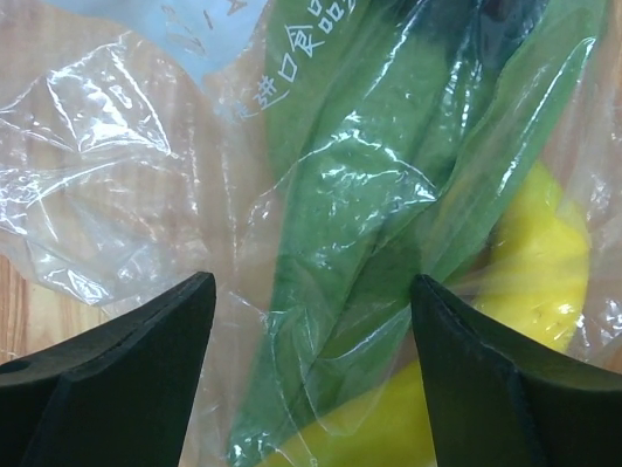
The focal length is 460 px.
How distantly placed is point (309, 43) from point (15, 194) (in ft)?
0.412

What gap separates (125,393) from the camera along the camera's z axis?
3.43 inches

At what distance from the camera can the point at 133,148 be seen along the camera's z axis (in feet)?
0.582

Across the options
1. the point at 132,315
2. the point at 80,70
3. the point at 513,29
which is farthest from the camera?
the point at 80,70

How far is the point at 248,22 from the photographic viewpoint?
17.2 centimetres

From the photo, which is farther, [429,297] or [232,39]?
[232,39]

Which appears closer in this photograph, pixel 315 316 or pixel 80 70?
pixel 315 316

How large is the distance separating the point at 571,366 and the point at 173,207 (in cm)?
14.9

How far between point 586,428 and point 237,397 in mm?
166

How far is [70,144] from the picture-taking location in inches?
6.93

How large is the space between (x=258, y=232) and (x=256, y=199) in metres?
0.013

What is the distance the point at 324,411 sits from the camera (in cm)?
13.6

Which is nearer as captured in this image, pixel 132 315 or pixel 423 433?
pixel 132 315

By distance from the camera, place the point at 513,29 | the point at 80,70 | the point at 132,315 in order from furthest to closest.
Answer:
1. the point at 80,70
2. the point at 513,29
3. the point at 132,315

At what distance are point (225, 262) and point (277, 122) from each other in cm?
6.0

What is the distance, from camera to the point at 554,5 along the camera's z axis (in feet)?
0.422

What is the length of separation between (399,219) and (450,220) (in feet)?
0.058

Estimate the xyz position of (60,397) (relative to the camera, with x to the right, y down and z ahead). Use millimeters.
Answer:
(-36, 23, 67)

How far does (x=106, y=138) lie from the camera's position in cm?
17.6

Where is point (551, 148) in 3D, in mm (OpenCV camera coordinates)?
(102, -36, 187)

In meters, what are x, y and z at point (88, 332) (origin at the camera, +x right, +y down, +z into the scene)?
(-0.046, 0.021, 0.096)

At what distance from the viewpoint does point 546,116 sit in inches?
5.46

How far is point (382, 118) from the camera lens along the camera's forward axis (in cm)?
13.1
